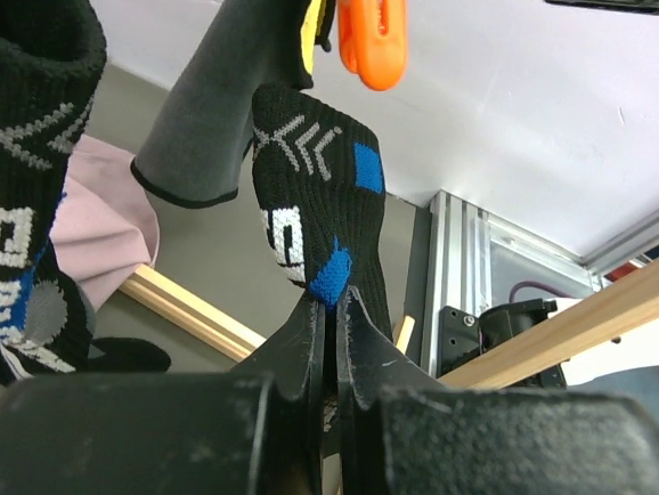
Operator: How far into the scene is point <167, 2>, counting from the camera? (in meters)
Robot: 0.549 m
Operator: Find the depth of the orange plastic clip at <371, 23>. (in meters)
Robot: 0.112 m
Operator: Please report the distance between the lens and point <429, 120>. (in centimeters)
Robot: 61.1 cm
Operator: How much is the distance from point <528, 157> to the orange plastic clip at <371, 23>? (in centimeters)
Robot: 58.3 cm
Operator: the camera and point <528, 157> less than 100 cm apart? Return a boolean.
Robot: true
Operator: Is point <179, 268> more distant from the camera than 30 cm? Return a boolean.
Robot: true
